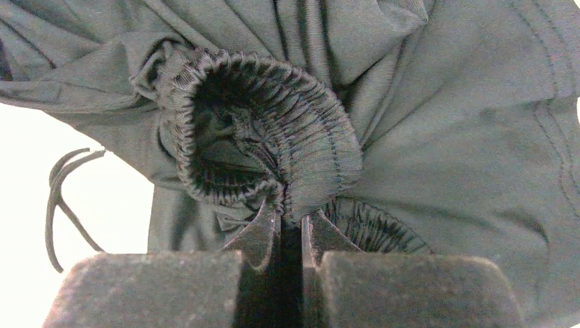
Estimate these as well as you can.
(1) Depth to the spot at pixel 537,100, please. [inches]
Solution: 5.3 inches
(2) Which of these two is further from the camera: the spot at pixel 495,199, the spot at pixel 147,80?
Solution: the spot at pixel 495,199
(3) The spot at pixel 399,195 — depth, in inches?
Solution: 5.7 inches
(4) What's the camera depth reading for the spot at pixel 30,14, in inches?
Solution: 5.0 inches
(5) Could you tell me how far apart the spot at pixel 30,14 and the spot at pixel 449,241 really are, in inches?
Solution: 8.6 inches
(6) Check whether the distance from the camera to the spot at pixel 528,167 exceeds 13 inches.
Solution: no
